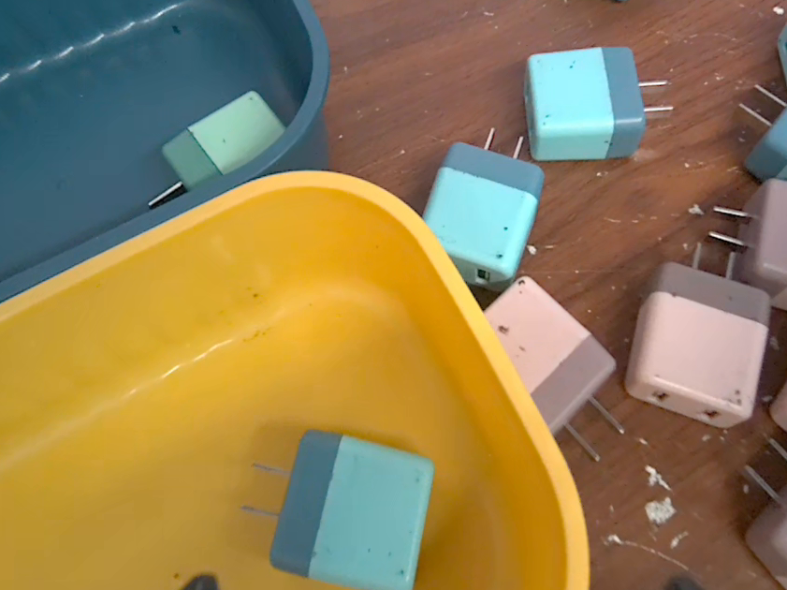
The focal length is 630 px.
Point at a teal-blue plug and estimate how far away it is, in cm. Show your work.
Position in the image: (357, 511)
Endpoints: (286, 497), (424, 528)
Apparent size = √((424 − 286)² + (528 − 497)²) = 141 px
Real size ≈ 4.4 cm
Depth = focal length × real size ÷ apparent size = 630 × 4.4 ÷ 141 = 19.7 cm
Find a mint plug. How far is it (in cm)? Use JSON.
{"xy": [223, 139], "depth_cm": 25.7}
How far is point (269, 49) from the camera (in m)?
0.305
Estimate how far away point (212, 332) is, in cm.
24.3
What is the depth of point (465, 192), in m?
0.246
